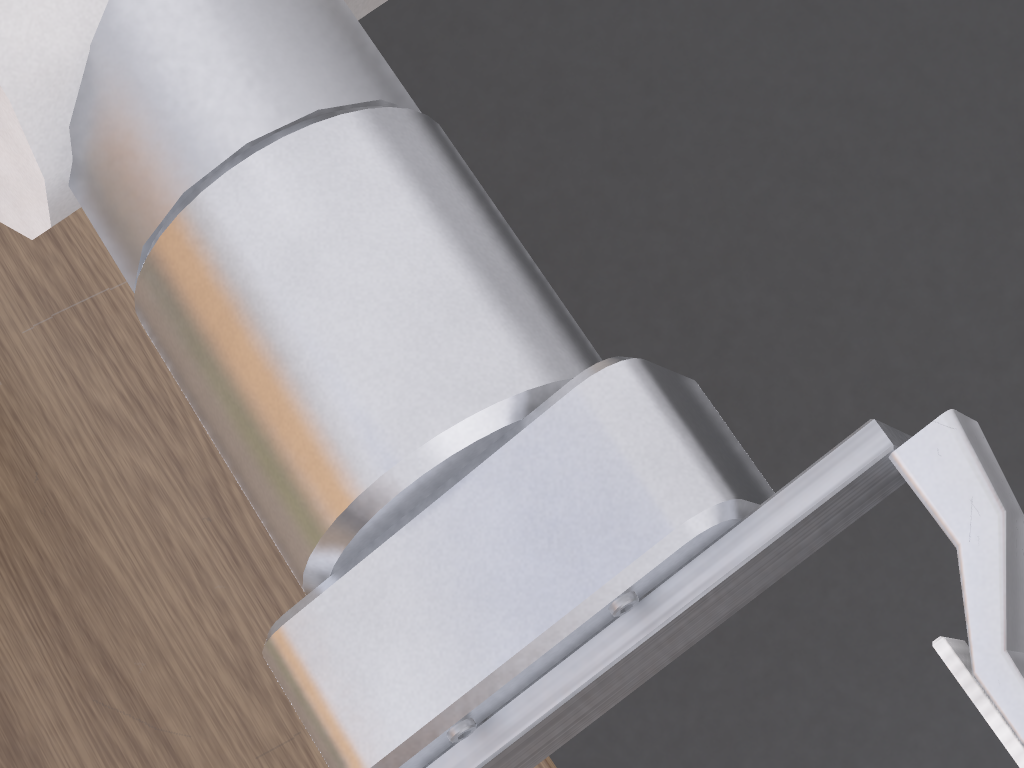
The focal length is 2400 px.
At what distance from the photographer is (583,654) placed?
0.38m

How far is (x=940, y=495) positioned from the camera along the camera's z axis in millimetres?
364

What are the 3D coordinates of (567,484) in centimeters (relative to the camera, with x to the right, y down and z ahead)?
(0.9, 1.6, 37.5)

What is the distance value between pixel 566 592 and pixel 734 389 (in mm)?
1175

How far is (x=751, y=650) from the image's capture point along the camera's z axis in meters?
1.43

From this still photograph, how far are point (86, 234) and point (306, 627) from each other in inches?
16.73

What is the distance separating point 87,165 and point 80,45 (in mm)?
21

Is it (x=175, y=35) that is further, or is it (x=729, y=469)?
(x=175, y=35)

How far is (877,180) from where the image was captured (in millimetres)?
1631

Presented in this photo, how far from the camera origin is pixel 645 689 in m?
1.42

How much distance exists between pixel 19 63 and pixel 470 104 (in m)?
1.28

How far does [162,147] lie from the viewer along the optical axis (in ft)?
1.33

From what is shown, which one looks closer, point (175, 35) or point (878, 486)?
point (878, 486)

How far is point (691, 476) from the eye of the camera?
370mm

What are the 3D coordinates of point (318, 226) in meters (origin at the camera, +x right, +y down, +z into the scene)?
(-0.032, -0.026, 0.392)

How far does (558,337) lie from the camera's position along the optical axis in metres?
0.39

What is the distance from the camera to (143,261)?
413 mm

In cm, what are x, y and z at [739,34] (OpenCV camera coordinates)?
(16.2, -24.9, 171.1)

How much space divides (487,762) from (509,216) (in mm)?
1253

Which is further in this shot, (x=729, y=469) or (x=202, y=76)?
(x=202, y=76)
